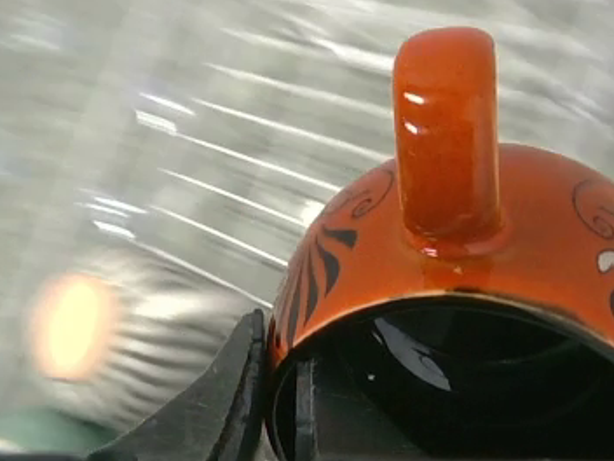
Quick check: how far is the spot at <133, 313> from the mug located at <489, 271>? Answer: About 0.28 m.
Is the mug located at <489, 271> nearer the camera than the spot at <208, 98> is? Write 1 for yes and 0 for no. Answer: 1
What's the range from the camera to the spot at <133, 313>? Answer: About 0.36 m.
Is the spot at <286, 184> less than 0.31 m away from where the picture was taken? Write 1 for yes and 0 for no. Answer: 0
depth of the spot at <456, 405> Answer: About 0.16 m.
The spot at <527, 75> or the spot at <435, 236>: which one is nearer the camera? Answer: The spot at <435, 236>.
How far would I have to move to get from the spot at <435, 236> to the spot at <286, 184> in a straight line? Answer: About 0.37 m.
